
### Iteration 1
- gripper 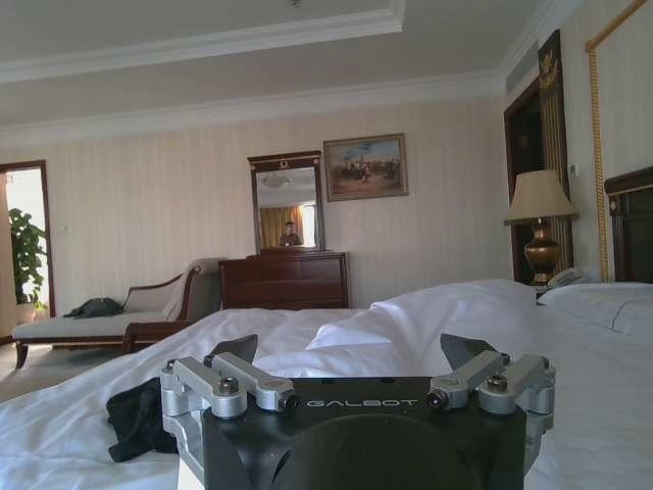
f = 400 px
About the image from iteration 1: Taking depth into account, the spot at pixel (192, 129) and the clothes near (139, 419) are 3.92 m apart.

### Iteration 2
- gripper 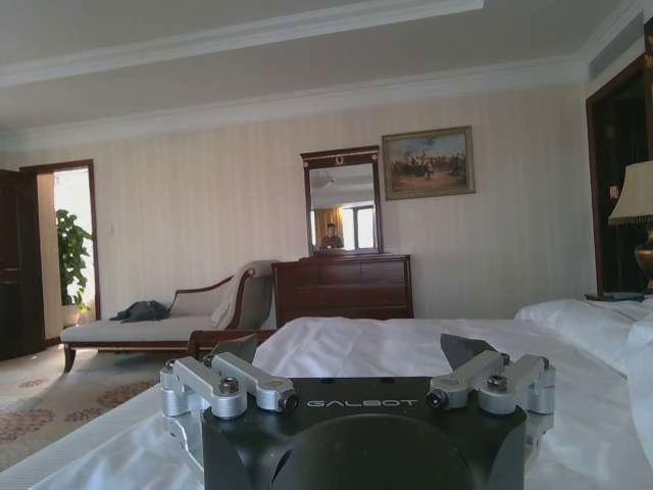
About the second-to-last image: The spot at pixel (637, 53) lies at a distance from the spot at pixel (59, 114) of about 4.79 m.
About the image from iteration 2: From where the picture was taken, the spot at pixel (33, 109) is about 3.85 m away.

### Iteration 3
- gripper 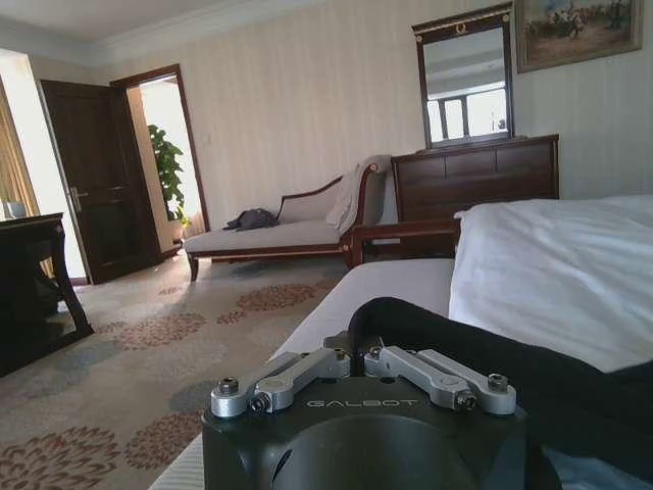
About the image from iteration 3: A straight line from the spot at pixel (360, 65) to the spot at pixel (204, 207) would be 2.14 m long.
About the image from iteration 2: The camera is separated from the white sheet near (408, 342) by 1.29 m.
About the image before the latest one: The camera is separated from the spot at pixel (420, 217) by 3.65 m.
